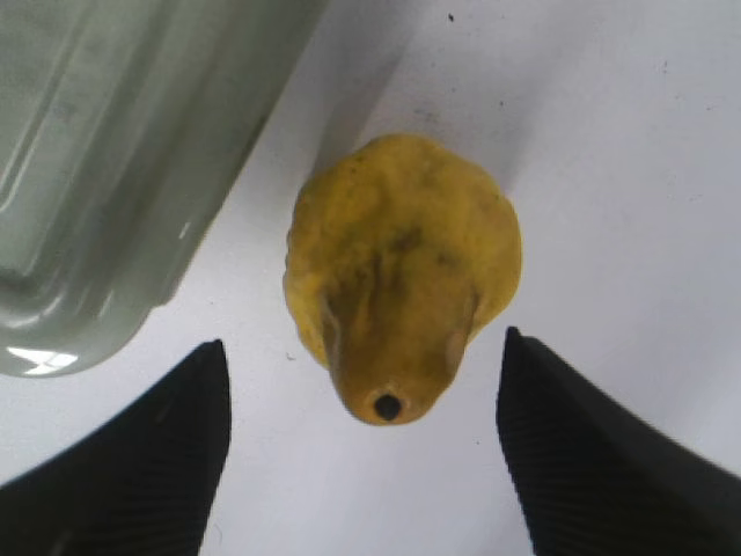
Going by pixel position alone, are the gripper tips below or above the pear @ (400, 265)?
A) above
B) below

B

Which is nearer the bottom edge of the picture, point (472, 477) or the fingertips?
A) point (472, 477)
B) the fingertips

A

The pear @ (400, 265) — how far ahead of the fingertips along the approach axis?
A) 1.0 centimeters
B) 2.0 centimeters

B

